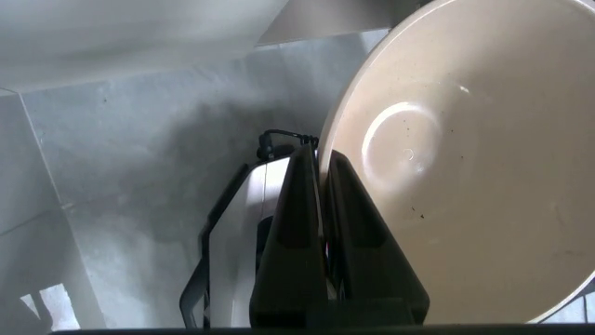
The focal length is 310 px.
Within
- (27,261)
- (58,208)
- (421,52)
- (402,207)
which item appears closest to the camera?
(421,52)

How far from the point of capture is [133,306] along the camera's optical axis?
72.2cm

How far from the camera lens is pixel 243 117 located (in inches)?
28.51

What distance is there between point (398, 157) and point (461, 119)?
0.130ft

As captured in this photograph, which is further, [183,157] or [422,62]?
[183,157]

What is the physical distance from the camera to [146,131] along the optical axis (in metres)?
0.653

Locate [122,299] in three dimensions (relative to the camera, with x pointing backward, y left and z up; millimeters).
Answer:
(-708, 411, -302)

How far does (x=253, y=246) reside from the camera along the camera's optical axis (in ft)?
1.770

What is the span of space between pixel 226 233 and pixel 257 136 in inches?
11.53

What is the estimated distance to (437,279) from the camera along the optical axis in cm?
15.1

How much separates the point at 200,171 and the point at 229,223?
0.236m

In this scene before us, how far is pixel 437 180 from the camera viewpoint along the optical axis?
0.169 m

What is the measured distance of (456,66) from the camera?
0.477 ft

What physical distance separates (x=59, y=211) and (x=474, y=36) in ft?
2.425

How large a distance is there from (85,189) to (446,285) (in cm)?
70.0

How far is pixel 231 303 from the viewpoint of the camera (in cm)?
55.0

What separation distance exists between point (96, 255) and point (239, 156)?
0.383m

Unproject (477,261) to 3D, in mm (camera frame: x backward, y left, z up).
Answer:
(-152, -91, -46)

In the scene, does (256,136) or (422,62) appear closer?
(422,62)

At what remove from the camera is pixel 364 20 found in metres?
0.692

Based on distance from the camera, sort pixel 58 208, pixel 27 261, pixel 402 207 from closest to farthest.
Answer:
pixel 402 207, pixel 27 261, pixel 58 208

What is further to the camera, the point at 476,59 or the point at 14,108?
the point at 14,108

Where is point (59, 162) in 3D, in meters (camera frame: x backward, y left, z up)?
(-0.598, 0.473, 0.017)
